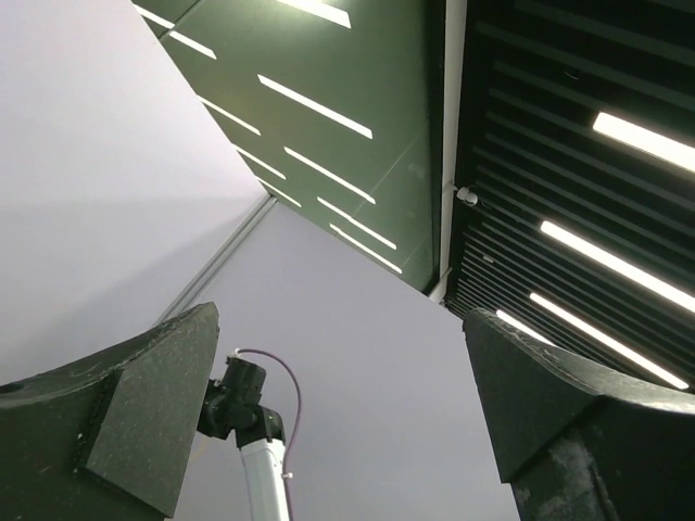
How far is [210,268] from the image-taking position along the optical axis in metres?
1.094

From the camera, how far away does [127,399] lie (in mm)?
85

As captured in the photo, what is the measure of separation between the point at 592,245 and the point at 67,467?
8.409 ft

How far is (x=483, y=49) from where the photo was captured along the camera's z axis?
5.499ft

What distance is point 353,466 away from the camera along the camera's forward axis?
870 millimetres

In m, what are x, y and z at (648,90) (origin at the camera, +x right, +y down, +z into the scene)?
(0.987, -0.573, 1.377)

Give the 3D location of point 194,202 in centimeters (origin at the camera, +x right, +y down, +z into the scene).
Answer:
(-35.0, -14.1, 95.8)

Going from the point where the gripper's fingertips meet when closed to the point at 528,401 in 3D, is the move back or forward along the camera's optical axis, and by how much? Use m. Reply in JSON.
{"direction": "back", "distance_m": 0.047}

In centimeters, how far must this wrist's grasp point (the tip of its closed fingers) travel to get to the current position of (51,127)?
71.4

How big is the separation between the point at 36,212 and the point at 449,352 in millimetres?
819

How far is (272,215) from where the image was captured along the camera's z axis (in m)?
1.137

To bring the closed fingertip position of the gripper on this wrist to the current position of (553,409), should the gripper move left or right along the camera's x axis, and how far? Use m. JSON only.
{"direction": "right", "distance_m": 0.046}

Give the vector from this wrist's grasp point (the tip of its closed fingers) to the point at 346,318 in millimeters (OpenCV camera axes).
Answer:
(-3, 108, 847)

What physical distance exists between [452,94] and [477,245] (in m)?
1.524

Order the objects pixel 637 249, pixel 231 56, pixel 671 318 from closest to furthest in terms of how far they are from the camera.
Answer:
pixel 231 56 < pixel 637 249 < pixel 671 318

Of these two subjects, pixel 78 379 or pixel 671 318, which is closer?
pixel 78 379

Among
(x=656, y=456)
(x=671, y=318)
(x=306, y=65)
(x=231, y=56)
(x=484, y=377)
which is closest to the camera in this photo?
(x=656, y=456)

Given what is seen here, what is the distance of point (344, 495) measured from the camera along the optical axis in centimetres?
85.1

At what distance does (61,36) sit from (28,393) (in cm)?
71.9

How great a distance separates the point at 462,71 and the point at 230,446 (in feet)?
5.367

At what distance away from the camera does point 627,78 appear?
1.388m

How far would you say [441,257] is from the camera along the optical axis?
3296mm

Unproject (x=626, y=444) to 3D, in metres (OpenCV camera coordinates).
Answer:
(0.045, 0.029, 0.068)

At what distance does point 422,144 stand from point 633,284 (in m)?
1.392

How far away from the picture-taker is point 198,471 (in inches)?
37.54

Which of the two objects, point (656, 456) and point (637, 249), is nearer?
point (656, 456)

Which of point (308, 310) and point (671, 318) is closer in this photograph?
point (308, 310)
